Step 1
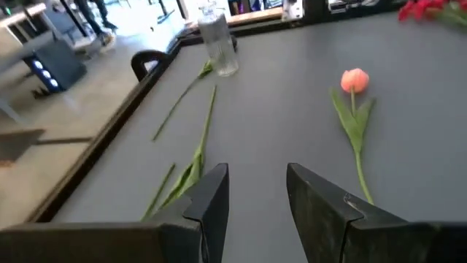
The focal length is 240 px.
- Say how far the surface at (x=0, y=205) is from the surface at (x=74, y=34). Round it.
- 303 cm.
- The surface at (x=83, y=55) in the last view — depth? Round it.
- 341 cm.
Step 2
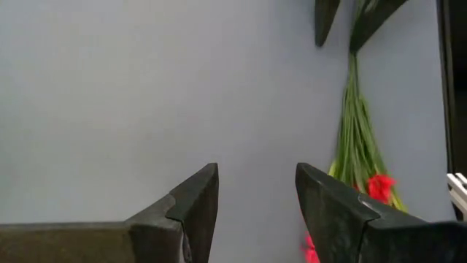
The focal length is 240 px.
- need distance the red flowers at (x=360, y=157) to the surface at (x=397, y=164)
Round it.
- 6 cm.
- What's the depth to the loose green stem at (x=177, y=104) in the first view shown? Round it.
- 45 cm.
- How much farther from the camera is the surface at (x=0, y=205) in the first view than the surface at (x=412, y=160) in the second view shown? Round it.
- 136 cm.
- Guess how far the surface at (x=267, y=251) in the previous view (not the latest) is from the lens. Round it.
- 22 cm.
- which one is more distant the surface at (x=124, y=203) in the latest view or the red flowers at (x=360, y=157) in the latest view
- The red flowers at (x=360, y=157) in the latest view.
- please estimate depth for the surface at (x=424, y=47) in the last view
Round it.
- 27 cm.
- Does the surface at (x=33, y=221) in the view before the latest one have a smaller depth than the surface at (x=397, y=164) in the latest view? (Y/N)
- N.
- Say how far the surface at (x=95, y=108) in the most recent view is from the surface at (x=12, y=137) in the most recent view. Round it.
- 6 cm.
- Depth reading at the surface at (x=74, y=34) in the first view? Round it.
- 365 cm.
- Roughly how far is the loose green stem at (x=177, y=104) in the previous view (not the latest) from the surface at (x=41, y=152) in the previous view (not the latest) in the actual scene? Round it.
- 218 cm.
